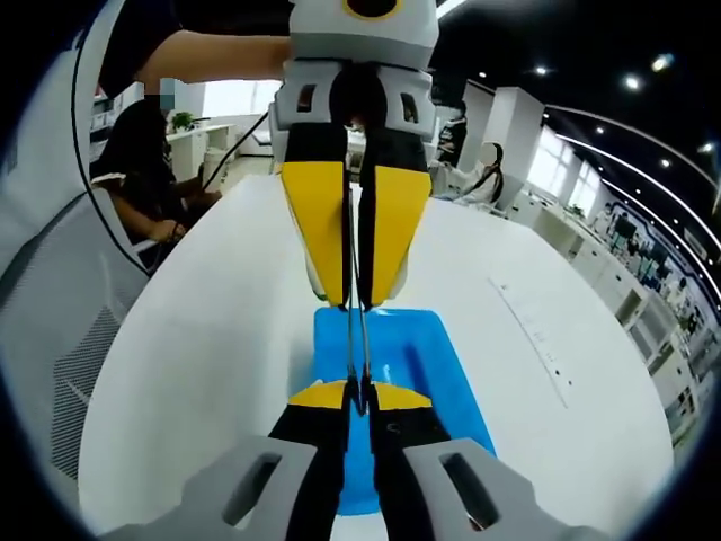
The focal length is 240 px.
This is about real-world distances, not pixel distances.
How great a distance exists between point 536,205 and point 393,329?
2954mm

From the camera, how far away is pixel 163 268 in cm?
26.1

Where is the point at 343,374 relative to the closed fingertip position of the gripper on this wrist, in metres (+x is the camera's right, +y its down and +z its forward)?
(-0.023, 0.033, 0.089)

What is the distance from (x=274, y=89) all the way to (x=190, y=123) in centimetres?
158.7

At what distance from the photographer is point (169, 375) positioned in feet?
0.51

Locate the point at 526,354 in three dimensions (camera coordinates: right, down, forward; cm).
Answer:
(23.9, 11.5, 27.5)

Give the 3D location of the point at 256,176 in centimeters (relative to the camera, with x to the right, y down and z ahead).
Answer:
(-33.6, -31.2, 64.9)

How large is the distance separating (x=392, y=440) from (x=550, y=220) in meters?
3.06

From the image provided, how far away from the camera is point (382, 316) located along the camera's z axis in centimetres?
22.3

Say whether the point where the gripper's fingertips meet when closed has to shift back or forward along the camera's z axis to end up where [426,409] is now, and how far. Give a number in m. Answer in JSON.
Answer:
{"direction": "back", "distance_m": 0.047}

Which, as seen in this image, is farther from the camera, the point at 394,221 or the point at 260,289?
the point at 260,289

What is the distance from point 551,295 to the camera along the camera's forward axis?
17.00 inches

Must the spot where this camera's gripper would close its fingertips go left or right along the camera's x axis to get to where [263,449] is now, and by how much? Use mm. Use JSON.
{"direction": "left", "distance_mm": 32}

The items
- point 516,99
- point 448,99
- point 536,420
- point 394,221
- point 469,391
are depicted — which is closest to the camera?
point 394,221

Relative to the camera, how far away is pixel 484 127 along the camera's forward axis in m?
3.34

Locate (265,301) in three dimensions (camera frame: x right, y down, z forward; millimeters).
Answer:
(-117, 31, 268)

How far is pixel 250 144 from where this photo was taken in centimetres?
352.4

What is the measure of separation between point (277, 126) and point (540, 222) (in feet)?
10.01

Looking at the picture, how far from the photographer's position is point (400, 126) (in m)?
0.09

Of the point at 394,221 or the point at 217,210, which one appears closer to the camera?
the point at 394,221

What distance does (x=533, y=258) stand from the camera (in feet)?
1.91

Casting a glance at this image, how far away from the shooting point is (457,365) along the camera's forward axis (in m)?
0.18

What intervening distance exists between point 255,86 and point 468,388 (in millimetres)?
4843

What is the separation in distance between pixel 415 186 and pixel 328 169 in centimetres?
3.1

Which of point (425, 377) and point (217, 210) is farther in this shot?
point (217, 210)

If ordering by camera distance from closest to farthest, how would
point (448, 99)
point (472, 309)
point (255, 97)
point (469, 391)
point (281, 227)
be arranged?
point (469, 391) < point (472, 309) < point (281, 227) < point (448, 99) < point (255, 97)

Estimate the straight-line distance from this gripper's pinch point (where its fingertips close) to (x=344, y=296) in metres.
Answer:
0.07
